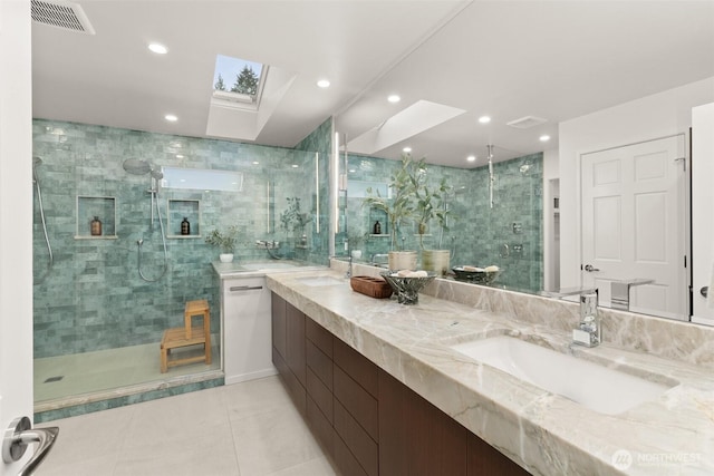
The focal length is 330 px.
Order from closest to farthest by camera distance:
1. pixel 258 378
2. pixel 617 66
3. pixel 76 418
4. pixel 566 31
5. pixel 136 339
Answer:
1. pixel 617 66
2. pixel 566 31
3. pixel 76 418
4. pixel 258 378
5. pixel 136 339

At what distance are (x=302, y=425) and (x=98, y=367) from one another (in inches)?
84.9

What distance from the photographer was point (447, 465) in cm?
85

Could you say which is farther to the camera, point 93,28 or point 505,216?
point 93,28

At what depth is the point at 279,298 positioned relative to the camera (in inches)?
104

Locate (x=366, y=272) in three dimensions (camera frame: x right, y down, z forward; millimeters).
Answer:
(73, 266, 2500)

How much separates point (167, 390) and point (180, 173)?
235cm

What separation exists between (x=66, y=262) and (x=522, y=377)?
4.18 meters

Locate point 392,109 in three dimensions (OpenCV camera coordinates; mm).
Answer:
(236, -861, 2182)

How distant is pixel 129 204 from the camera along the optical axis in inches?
141

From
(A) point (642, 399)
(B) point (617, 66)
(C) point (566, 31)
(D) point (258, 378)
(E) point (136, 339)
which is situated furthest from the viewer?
(E) point (136, 339)

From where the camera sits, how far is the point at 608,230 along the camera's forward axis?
3.41 ft

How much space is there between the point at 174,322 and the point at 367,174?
2909 millimetres

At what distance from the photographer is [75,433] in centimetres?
209

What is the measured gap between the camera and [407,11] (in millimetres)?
1650

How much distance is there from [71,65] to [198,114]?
1.00 m

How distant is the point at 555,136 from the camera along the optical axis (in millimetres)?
1182

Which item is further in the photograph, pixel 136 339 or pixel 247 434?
pixel 136 339

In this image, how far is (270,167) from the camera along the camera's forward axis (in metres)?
4.13

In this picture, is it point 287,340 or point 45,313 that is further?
point 45,313

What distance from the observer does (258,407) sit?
239 cm

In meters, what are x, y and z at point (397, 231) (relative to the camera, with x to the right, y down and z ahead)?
(0.27, -0.04, 2.13)

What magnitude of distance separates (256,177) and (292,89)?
5.66 ft
